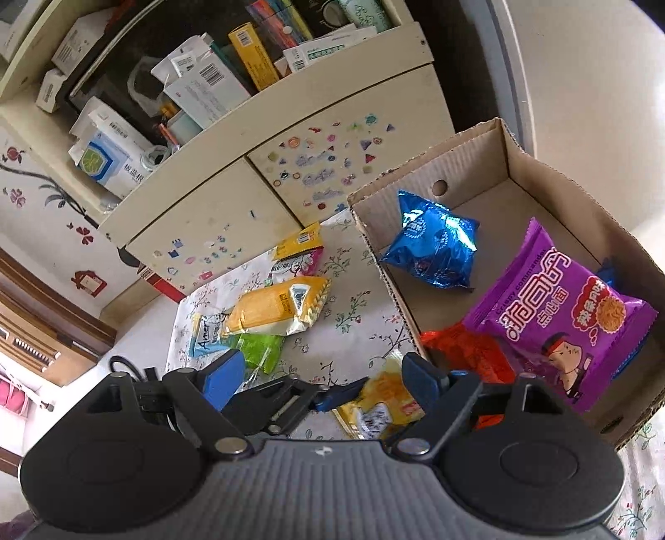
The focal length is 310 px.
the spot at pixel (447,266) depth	24.2 cm
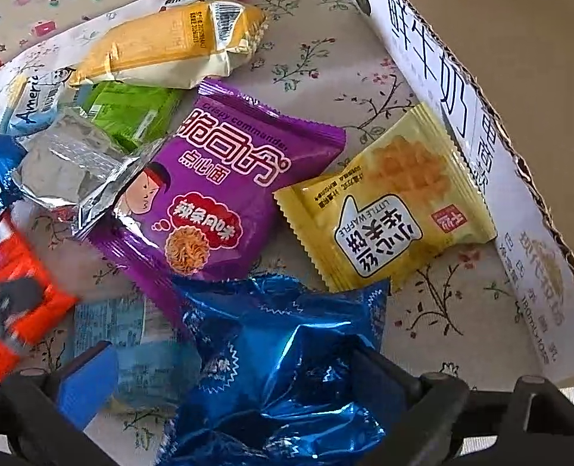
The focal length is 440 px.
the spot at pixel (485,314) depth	17.5 cm
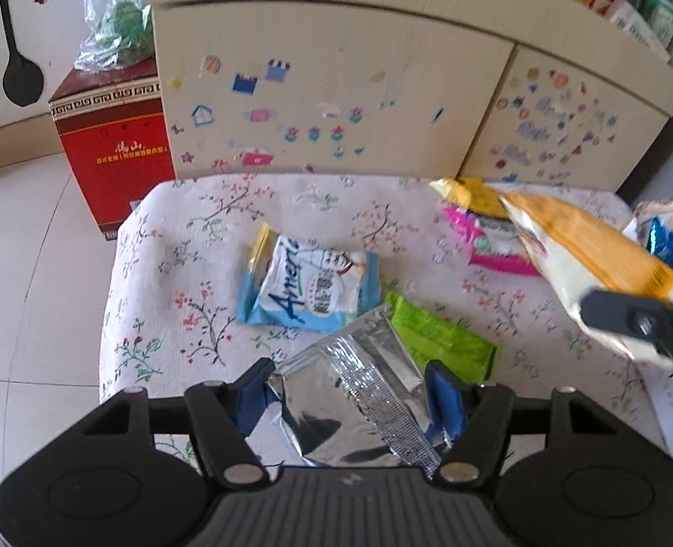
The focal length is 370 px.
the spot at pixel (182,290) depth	22.4 cm
